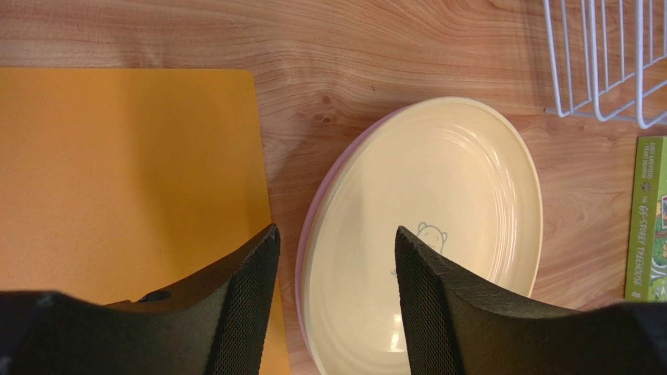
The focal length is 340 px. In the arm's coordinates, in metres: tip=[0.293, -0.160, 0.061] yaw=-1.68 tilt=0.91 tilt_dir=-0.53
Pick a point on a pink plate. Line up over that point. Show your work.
Pink plate: at (301, 248)
Spot straight below the gripper: (319, 227)
Error right in the image ≈ -0.006 m
Error up in the image ≈ -0.012 m
Image right, in the arm's axes = (cos(yaw), sin(yaw)) = (cos(-1.68), sin(-1.68)) = (-0.109, -0.994)
Image up, in the arm's axes = (-sin(yaw), cos(yaw)) = (0.994, -0.109)
Move = error right · image right + error up · image up = -0.006 · (-0.109, -0.994) + (-0.012) · (0.994, -0.109) = (-0.011, 0.007) m
Target = tip + move = (0.293, -0.160) + (-0.011, 0.007) = (0.282, -0.153) m
Length of the move = √((-0.011)² + 0.007²) = 0.013 m
Already lined up (within 0.02 m)? 0.013 < 0.02, so yes
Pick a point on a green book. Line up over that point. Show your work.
Green book: at (650, 219)
Spot straight below the gripper: (319, 227)
Error right in the image ≈ 0.418 m
Error up in the image ≈ -0.025 m, after correcting for the viewing angle (in raw pixels, the point is above the landing spot)
Image right, in the arm's axes = (cos(yaw), sin(yaw)) = (cos(-1.68), sin(-1.68)) = (-0.109, -0.994)
Image up, in the arm's axes = (-sin(yaw), cos(yaw)) = (0.994, -0.109)
Move = error right · image right + error up · image up = 0.418 · (-0.109, -0.994) + (-0.025) · (0.994, -0.109) = (-0.070, -0.413) m
Target = tip + move = (0.293, -0.160) + (-0.070, -0.413) = (0.223, -0.573) m
Length of the move = √((-0.070)² + (-0.413)²) = 0.419 m
Already lined up (within 0.02 m)? 0.419 ≥ 0.02, so no
